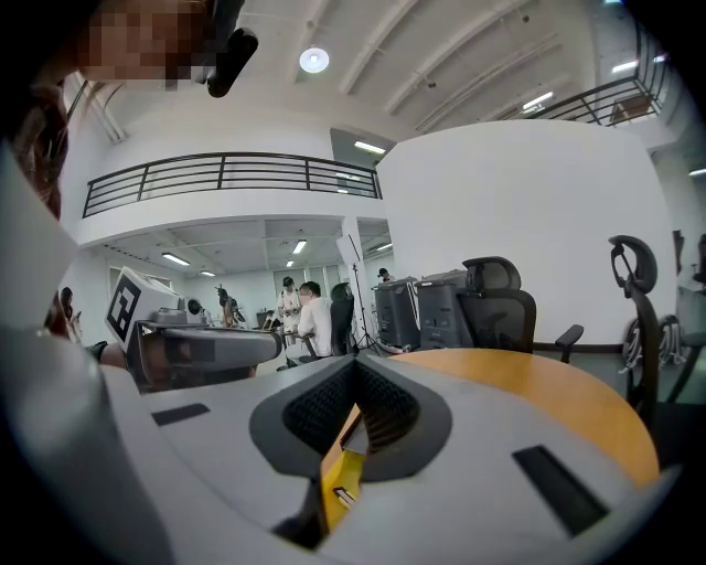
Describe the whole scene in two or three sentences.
A wide fisheye view shows a bright, white-walled workspace with a high ceiling and a railed upper balcony. A gripper with dark textured jaws is in front, over a rounded wooden tabletop, with mesh office chairs and large dark cases beyond it. Several people are in the background, some of them near desks.
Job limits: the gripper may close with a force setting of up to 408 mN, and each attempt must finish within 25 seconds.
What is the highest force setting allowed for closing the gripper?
The highest force setting allowed is 408 mN.
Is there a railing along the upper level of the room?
Yes, a dark railing runs along the upper level.
Camera distance of point (x=474, y=298)? Roughly is fine.
0.8 m
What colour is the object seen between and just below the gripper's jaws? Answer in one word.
Yellow
how far between point (x=334, y=172) and the black office chair at pixel (x=499, y=301)
Roughly is fine.
3.8 m
Which is the more distant of point (x=453, y=290) and the black office chair at pixel (x=499, y=301)?
point (x=453, y=290)
